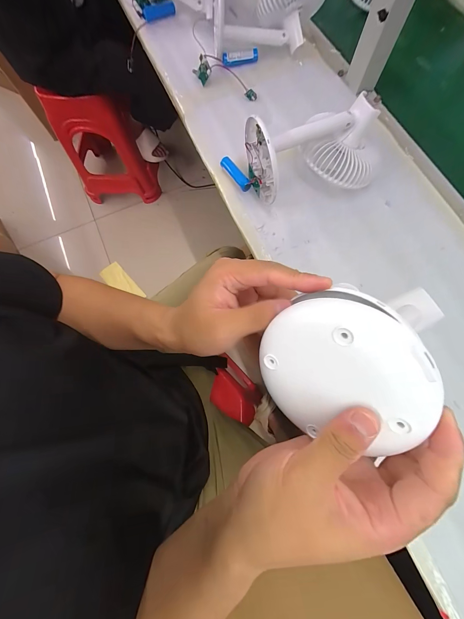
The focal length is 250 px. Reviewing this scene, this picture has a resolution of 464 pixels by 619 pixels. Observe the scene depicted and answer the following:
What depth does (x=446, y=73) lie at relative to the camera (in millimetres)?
524

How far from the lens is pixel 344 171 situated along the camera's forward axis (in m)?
0.359

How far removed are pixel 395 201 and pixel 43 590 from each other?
53.9cm

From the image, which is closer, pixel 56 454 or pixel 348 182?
pixel 56 454

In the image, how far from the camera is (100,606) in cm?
17.3

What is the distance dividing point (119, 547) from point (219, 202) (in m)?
1.399

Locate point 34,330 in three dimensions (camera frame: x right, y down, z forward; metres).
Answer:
(-0.173, 0.018, 0.222)

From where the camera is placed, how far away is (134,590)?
21.4 centimetres

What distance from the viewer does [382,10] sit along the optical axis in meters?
0.355

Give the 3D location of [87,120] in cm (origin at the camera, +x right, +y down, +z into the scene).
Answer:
(-57.5, -75.2, 101.2)

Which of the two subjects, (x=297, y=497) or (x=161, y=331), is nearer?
(x=297, y=497)

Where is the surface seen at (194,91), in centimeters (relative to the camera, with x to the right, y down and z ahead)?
(-7.4, -42.5, 49.7)

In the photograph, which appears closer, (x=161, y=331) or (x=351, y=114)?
(x=161, y=331)

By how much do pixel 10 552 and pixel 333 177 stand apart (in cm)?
47.7

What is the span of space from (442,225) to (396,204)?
7.1 cm

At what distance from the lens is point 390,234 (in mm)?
385

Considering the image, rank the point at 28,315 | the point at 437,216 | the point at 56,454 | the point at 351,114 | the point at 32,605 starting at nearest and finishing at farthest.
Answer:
1. the point at 32,605
2. the point at 56,454
3. the point at 28,315
4. the point at 351,114
5. the point at 437,216

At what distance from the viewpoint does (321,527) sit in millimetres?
137

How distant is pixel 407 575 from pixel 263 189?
0.532 m

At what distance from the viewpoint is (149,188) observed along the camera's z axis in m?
1.337

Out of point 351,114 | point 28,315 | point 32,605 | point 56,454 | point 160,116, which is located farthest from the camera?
point 160,116

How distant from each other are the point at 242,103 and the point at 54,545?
63.3 cm

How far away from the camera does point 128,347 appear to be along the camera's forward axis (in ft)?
1.002
